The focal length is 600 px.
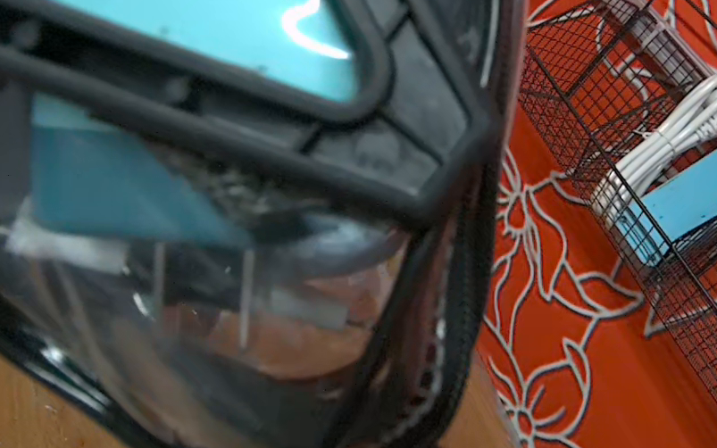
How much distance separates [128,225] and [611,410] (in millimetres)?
680

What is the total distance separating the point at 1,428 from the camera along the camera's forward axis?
44.2cm

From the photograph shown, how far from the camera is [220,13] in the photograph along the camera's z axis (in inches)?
2.69

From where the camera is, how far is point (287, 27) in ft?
0.22

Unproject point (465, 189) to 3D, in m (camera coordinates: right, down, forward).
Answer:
(0.013, -0.004, 0.069)

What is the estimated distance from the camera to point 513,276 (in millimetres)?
758

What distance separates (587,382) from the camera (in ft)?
2.23

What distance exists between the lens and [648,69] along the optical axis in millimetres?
595

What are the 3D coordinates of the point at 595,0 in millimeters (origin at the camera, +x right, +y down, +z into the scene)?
(276, -244, 649)

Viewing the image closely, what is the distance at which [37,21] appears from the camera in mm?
62

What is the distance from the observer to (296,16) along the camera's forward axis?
6.7 cm

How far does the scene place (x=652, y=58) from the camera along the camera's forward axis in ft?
1.93

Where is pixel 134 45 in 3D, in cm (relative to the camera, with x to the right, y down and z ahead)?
(-2.3, -1.8, 6.3)
